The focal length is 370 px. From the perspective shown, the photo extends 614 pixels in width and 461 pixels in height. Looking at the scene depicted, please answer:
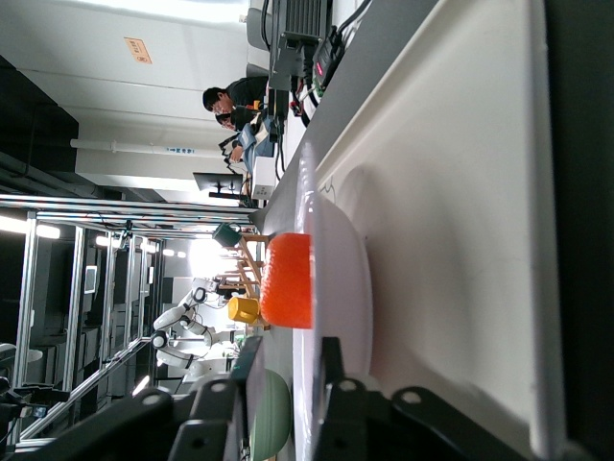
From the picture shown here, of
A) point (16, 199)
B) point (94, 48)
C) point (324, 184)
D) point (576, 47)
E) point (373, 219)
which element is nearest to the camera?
point (576, 47)

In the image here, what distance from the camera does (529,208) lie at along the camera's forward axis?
95 mm

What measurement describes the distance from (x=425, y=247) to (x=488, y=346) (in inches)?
2.16

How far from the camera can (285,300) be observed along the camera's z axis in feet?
0.775

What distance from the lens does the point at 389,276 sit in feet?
0.665

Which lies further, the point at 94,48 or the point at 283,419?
the point at 94,48

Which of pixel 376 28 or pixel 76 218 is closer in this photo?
pixel 376 28

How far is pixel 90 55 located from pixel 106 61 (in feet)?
0.475

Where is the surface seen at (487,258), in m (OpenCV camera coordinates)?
(0.058, 0.009, 0.121)

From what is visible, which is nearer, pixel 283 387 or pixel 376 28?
pixel 376 28

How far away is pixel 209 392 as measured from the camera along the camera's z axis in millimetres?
117

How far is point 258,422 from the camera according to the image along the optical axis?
1.671 feet

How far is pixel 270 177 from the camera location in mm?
1143

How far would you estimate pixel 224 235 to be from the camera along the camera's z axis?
1180 mm

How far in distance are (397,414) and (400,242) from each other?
0.322 ft

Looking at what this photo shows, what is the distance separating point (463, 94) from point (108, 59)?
15.016 ft

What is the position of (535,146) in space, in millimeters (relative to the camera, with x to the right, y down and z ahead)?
(60, -23, 98)

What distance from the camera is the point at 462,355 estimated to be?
0.132 metres

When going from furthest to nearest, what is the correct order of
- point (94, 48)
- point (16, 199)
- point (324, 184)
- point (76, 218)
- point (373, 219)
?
point (94, 48)
point (76, 218)
point (16, 199)
point (324, 184)
point (373, 219)

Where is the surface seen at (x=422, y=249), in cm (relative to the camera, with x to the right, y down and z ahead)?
(5.1, 0.8, 16.7)

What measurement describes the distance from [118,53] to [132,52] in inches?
6.23

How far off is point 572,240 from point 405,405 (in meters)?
0.063

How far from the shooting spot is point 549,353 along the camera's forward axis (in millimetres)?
90
